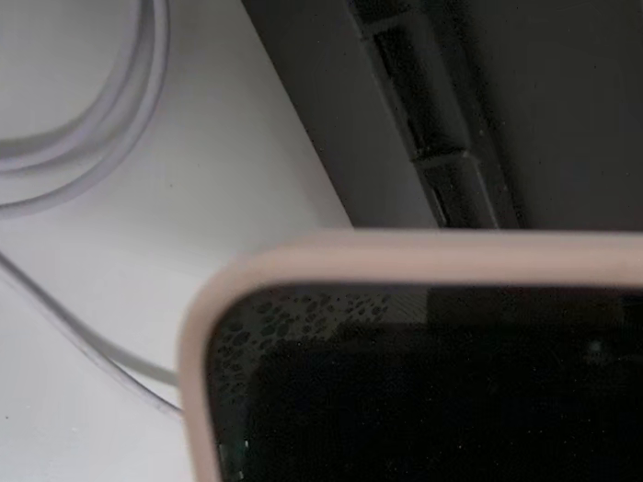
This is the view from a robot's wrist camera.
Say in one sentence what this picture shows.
A close view of the rounded corner of a dark-screened device with a pale pink edge, with a pale cable and a black object nearby.

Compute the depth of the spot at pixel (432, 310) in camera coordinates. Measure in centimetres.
I'd estimate 6.5 centimeters.

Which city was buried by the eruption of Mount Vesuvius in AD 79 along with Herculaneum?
Pompeii was buried by the eruption.

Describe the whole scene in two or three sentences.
A device with a glossy dark face and a pale pinkish rim fills the lower right of the view. Behind it at the top right is a black object with a raised ridge, and a thin pale cable loops across the white surface on the left.

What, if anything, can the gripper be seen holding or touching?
Nothing that can be seen

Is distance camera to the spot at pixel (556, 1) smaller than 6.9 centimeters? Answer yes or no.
no

